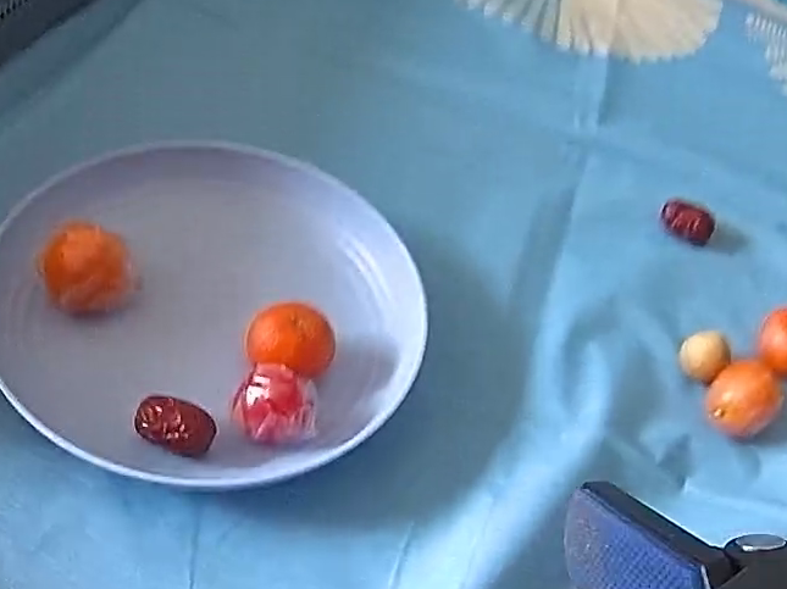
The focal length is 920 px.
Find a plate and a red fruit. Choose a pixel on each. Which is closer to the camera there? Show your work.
Plate: pixel (228, 231), depth ≈ 44.2 cm
Red fruit: pixel (173, 423), depth ≈ 35.3 cm
Depths: 35.3 < 44.2
Closer to the camera: red fruit
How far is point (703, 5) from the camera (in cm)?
64.8
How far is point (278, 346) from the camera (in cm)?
37.4
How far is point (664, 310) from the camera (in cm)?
44.3
